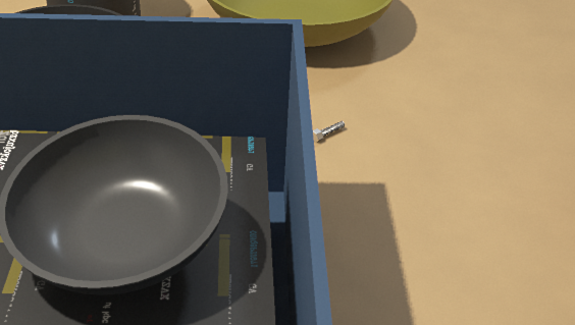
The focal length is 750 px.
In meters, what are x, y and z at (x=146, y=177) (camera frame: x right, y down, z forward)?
(-0.065, 0.007, 0.346)

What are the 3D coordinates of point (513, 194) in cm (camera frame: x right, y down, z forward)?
(14.6, 2.0, 48.8)

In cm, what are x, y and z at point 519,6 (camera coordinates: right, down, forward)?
(21.3, -14.3, 70.1)

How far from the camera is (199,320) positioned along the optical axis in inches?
11.74

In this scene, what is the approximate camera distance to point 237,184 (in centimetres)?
37.3

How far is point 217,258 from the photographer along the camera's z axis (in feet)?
1.079

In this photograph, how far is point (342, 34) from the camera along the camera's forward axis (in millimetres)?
586

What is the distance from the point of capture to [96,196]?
0.341 m

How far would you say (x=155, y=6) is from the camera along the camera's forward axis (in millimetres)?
671

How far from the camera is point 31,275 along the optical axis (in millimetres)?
312

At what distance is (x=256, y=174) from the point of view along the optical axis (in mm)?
382

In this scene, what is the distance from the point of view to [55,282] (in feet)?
0.920
